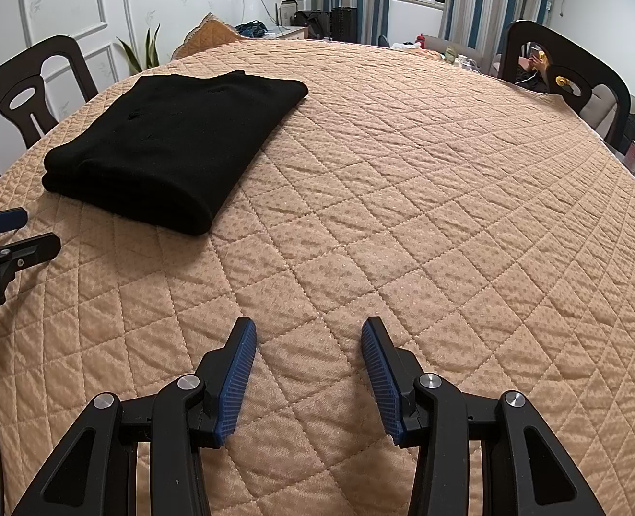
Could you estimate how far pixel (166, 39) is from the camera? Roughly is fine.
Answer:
Roughly 133 centimeters
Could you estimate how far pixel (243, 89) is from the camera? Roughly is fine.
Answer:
Roughly 23 centimeters
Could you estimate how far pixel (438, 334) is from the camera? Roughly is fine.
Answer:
Roughly 13 centimeters
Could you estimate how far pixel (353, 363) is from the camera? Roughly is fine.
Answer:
Roughly 12 centimeters
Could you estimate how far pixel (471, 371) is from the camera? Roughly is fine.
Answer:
Roughly 11 centimeters
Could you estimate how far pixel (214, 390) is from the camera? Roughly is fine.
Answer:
Roughly 7 centimeters
